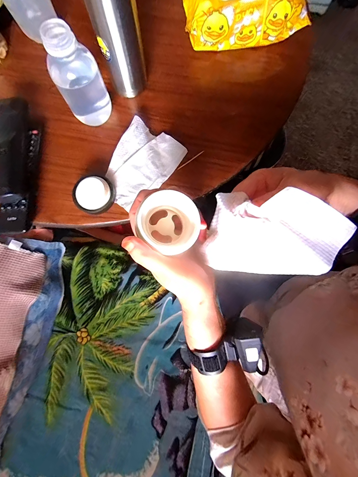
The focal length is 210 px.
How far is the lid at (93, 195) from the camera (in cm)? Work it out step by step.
Edge pixels: (72, 195), (115, 195)
Real span: about 7.0 cm
Apparent span = 115 - 72 = 43 px
Depth = focal length * real span / apparent span = 210 * 7.0 / 43 = 34.2 cm
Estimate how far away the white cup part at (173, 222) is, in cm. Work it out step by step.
Edge pixels: (134, 226), (204, 226)
Real span: about 7.2 cm
Apparent span = 204 - 134 = 70 px
Depth = focal length * real span / apparent span = 210 * 7.2 / 70 = 21.6 cm
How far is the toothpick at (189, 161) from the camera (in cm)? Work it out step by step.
Edge pixels: (178, 169), (203, 151)
Real span: about 5.4 cm
Apparent span = sqrt((203 - 178)^2 + (169 - 151)^2) = 31 px
Depth = focal length * real span / apparent span = 210 * 5.4 / 31 = 36.6 cm
